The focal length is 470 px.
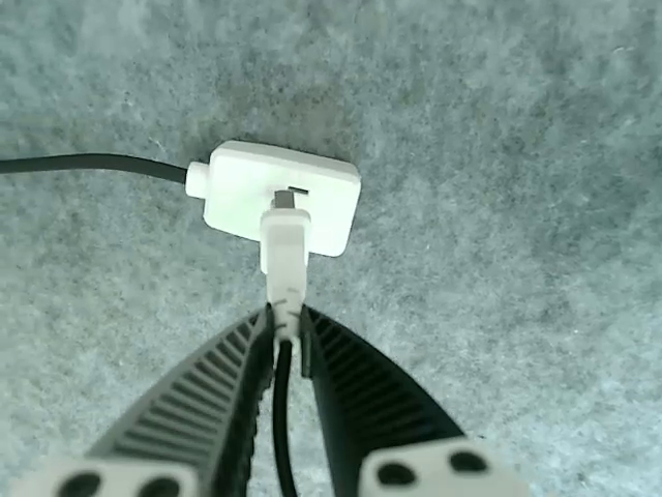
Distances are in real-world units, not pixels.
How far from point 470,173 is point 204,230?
0.295 ft

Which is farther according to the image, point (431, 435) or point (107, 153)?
point (107, 153)

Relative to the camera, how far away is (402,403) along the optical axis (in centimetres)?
9.2

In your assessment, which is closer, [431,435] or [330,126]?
[431,435]

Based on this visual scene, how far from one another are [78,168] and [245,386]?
90 mm

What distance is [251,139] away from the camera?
0.468 ft

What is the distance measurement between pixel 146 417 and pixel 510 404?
0.537ft

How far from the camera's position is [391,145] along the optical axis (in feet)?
0.478

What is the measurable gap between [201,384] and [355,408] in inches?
1.27

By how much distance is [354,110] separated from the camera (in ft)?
0.460

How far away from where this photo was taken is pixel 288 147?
0.474 feet

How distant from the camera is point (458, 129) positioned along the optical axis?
14.5 cm

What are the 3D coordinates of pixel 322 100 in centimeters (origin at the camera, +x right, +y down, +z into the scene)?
(0.0, -4.2, 13.8)

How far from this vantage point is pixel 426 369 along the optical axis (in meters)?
0.192

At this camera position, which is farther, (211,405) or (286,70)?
(286,70)

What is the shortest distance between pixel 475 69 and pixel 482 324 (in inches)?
3.77

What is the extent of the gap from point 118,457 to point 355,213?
3.95 inches

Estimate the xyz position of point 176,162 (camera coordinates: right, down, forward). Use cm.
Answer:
(-4.4, -2.5, 14.4)

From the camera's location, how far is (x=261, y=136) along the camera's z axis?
5.60 inches

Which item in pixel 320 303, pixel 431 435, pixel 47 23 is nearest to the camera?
pixel 431 435

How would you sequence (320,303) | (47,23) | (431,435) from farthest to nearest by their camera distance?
(320,303)
(47,23)
(431,435)

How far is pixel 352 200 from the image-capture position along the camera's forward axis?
14.7cm

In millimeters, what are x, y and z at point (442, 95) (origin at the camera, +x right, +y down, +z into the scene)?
(36, -44, 140)
